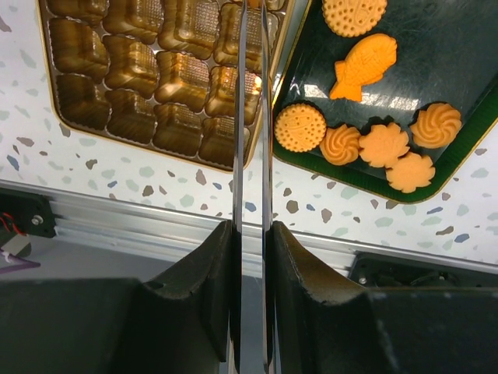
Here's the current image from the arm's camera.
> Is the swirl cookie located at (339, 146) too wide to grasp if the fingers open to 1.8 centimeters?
Yes.
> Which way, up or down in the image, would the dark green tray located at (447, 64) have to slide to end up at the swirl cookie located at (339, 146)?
Down.
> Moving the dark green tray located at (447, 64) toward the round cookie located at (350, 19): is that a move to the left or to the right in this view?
Left.
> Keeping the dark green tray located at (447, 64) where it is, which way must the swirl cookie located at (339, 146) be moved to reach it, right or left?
Right.
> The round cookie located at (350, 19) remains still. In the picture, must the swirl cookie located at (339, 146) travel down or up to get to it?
Up.
